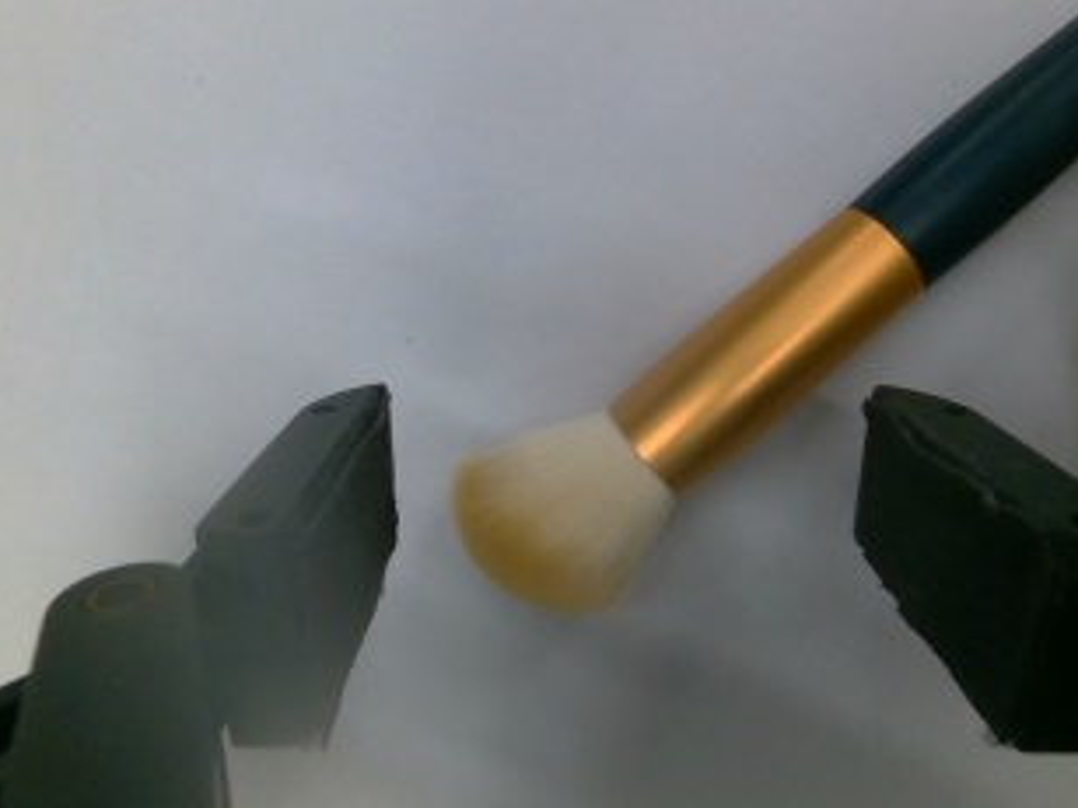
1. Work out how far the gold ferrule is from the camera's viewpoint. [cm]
Maybe 10.6 cm.
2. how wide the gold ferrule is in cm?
Approximately 1.7 cm.
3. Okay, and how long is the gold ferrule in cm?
Maybe 4.6 cm.
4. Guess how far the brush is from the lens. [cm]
Depth: 10.3 cm.
